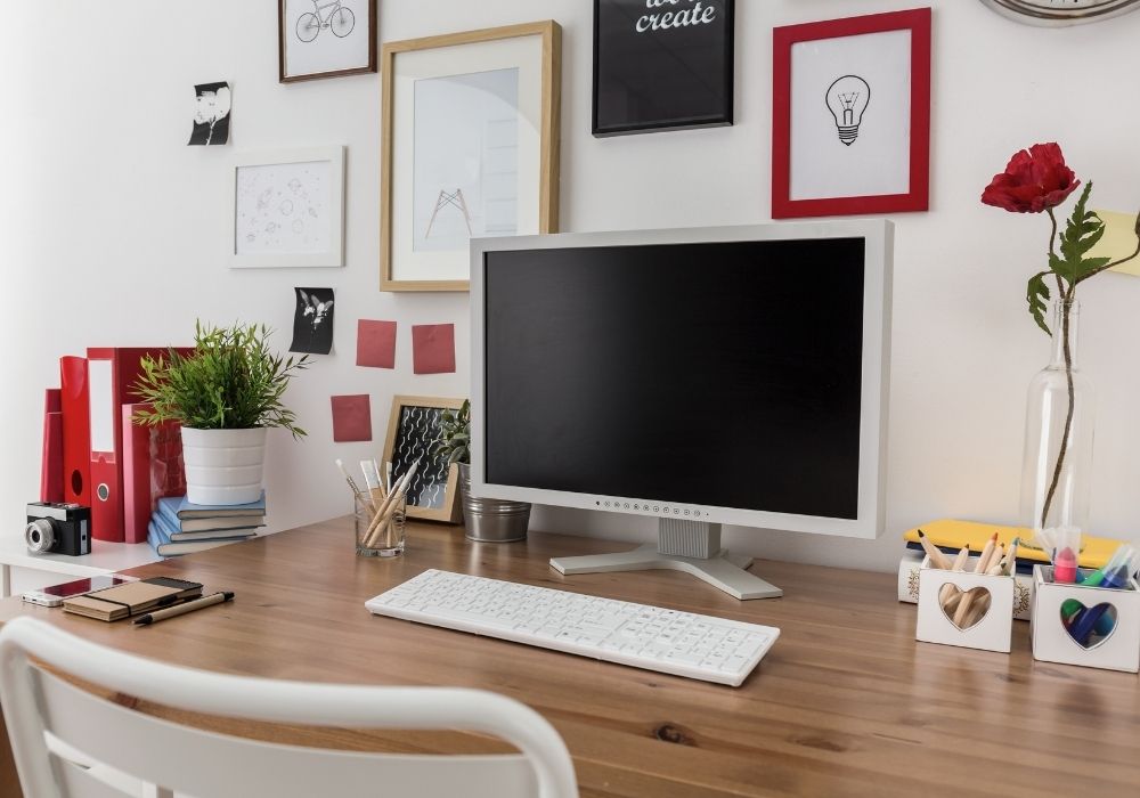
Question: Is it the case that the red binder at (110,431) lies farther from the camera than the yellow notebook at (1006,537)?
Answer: yep

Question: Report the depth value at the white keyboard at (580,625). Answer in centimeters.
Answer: 143.0

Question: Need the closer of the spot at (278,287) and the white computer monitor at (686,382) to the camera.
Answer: white computer monitor at (686,382)

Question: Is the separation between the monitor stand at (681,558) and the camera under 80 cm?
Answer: nope

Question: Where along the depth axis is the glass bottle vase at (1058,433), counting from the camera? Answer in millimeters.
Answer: 1579

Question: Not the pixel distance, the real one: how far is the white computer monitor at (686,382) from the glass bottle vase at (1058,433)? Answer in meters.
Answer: 0.464

